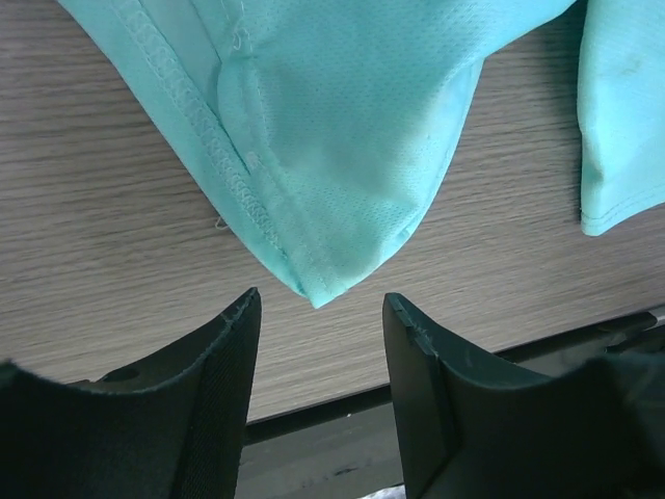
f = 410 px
(1) Please tell me whether the point at <623, 40> or the point at <566, 448> is farther from the camera.
A. the point at <566, 448>
B. the point at <623, 40>
Solution: B
(2) In this picture, how far from the camera is the point at <383, 127>?
A. 13.2 cm
B. 22.3 cm
Solution: A
(3) How far into the scene is the point at <29, 95>, counting from the camera?
A. 11.2 cm
B. 5.5 cm
C. 7.8 cm
D. 3.8 cm
Solution: A
